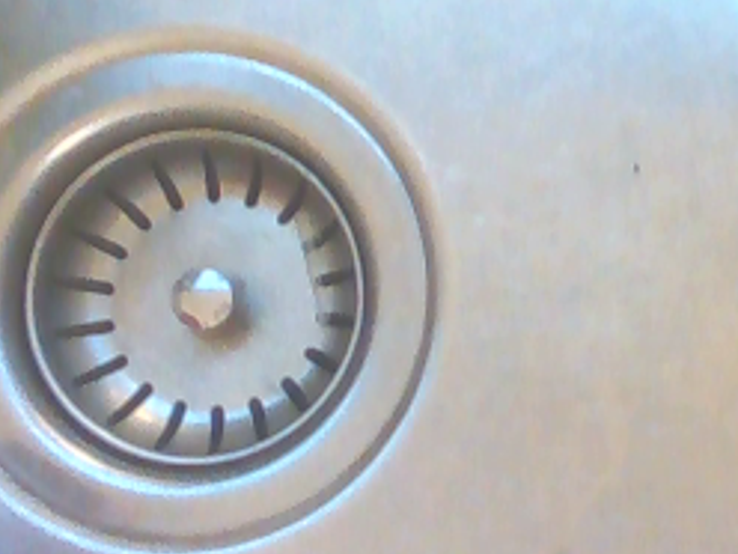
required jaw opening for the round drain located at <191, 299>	76 millimeters.
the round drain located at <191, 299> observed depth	407 millimeters.
